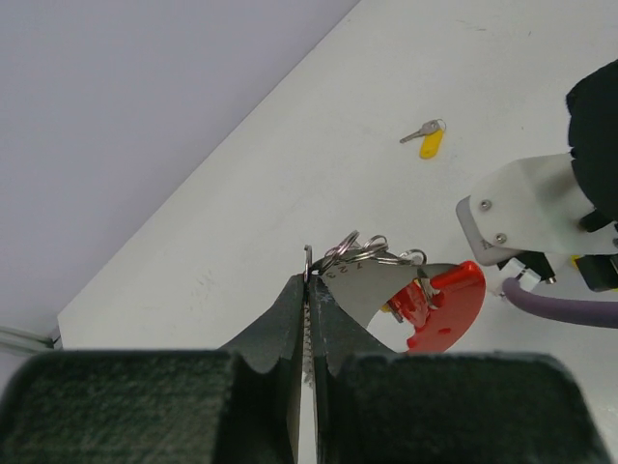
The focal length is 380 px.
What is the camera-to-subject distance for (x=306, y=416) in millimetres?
109

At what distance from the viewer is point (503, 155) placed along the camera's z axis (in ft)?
1.389

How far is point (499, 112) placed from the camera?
0.452 metres

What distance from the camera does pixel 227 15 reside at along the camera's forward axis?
594 mm

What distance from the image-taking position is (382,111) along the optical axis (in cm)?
54.6

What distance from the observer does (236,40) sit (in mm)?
622

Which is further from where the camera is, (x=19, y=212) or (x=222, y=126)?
(x=222, y=126)

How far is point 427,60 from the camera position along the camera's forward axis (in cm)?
55.3

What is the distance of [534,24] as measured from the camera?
0.490m

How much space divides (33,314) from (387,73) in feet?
2.380

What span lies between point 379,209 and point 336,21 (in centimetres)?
44.7

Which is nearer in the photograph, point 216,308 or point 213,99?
point 216,308

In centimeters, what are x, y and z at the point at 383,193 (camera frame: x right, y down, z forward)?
(9.1, -5.5, 47.6)

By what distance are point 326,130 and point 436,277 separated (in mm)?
453

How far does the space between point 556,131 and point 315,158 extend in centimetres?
30.4

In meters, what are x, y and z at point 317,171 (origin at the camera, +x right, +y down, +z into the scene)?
(0.008, -0.096, 0.549)

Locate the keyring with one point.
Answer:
[443,304]

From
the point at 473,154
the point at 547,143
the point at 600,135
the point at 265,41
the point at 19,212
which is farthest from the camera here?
the point at 265,41
